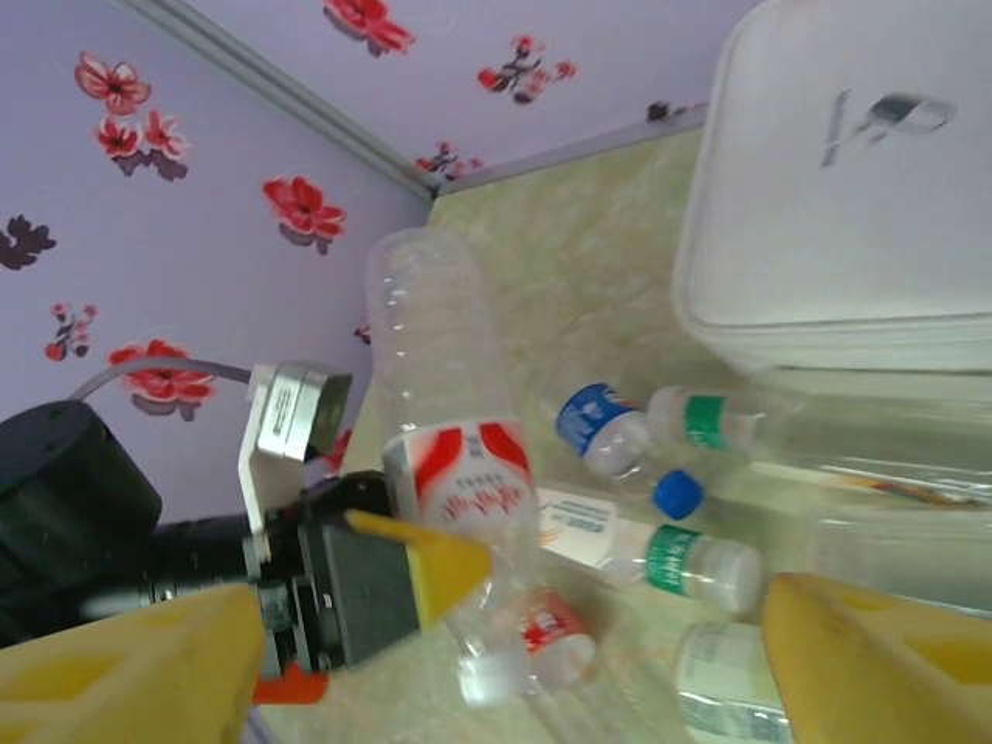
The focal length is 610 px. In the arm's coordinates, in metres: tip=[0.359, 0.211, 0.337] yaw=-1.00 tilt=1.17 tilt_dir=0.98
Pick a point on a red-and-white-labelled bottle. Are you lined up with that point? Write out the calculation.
Red-and-white-labelled bottle: pixel (458, 473)
Where the gripper would land if lowered straight down: (971, 700)
Error right in the image ~ -0.121 m
Error up in the image ~ 0.089 m
Image right, in the arm's axes = (cos(yaw), sin(yaw)) = (cos(-1.00), sin(-1.00)) = (0.540, -0.841)
Image up, in the arm's axes = (-sin(yaw), cos(yaw)) = (0.841, 0.540)
Move = error right * image right + error up * image up = -0.121 * (0.540, -0.841) + 0.089 * (0.841, 0.540) = (0.010, 0.150) m
Target = tip + move = (0.359, 0.211) + (0.010, 0.150) = (0.369, 0.361) m
Distance to move = sqrt(0.010**2 + 0.150**2) = 0.150 m
Lined up (within 0.02 m)? 0.150 >= 0.02, so no
